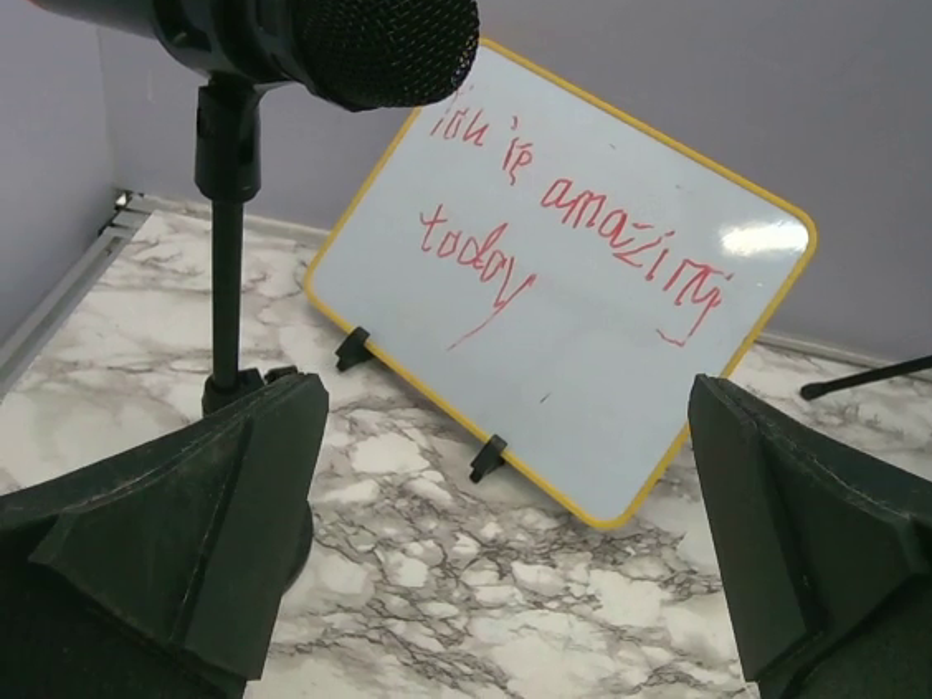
The mic holder at (228, 99) and the black microphone: which one is farther from the gripper's fingertips?
Answer:
mic holder
would the black microphone travel farther from the camera or closer to it on its way to the wood-framed whiteboard at (541, 260)?
Answer:
farther
What's the sideways direction that gets the gripper in line with the wood-framed whiteboard at (541, 260)?
Answer:
right
For the black microphone to reach the wood-framed whiteboard at (541, 260), which vertical direction in the image does it need to move?
Answer:
down
